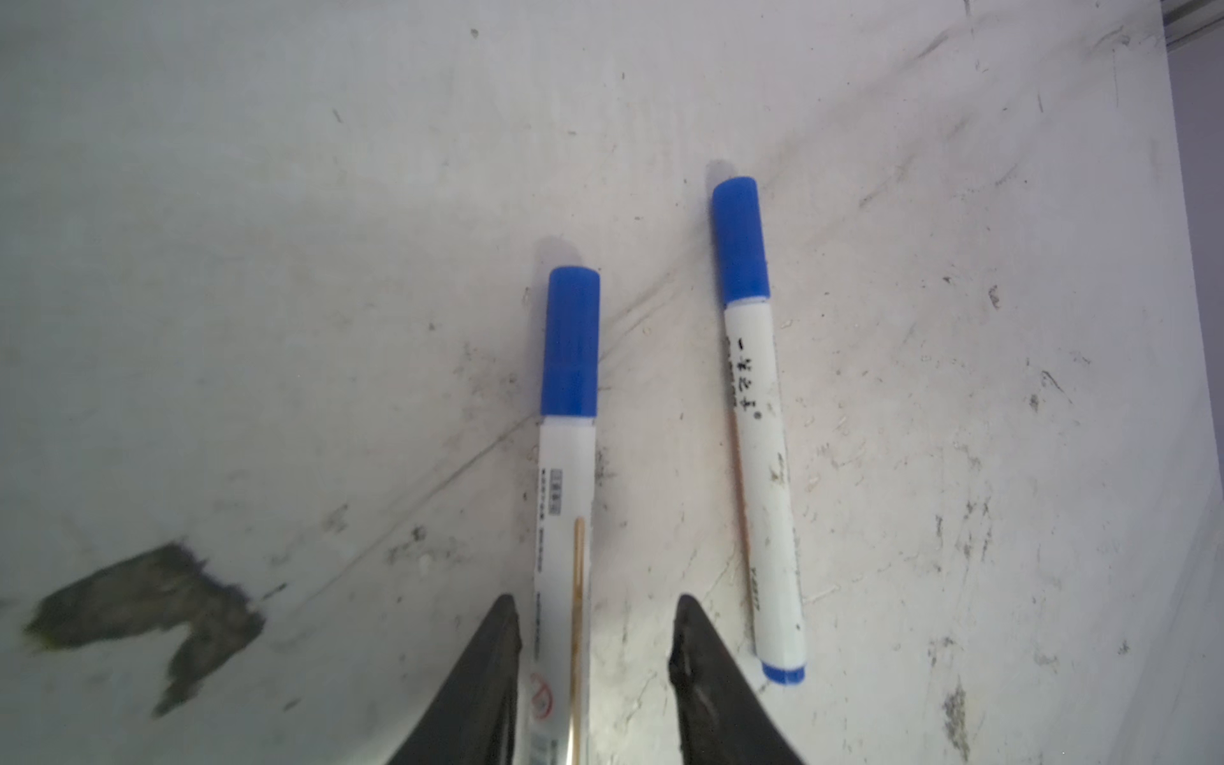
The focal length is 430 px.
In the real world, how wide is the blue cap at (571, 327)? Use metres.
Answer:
0.013 metres.
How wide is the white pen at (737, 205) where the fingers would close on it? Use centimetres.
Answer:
1.3 centimetres.
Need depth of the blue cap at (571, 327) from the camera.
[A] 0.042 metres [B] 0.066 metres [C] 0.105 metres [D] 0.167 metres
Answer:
C
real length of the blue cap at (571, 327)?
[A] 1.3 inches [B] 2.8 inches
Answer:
A
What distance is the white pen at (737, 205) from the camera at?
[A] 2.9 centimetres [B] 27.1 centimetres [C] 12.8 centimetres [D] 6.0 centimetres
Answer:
C
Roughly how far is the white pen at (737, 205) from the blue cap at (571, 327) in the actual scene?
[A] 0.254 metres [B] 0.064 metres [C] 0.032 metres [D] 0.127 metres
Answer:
B
